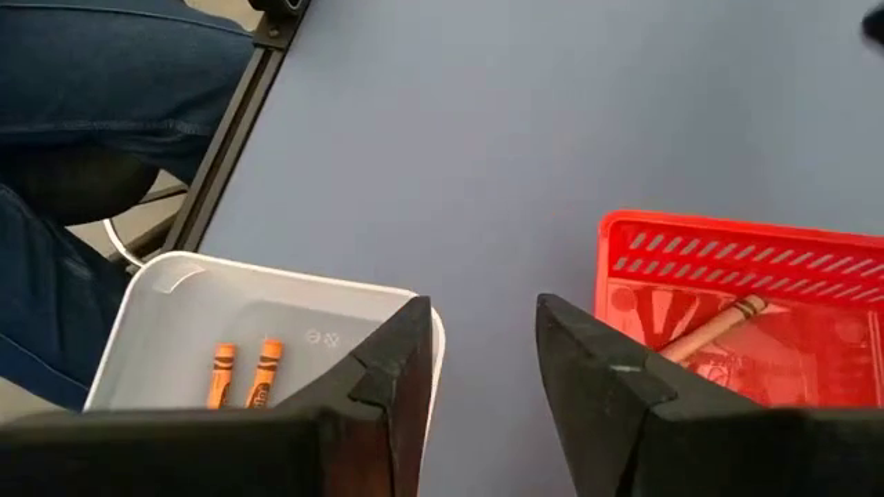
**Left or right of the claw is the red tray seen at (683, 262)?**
Right.

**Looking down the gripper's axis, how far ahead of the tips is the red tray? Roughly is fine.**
9 cm.

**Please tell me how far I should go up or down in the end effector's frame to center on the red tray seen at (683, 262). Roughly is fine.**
Down: 2 cm.

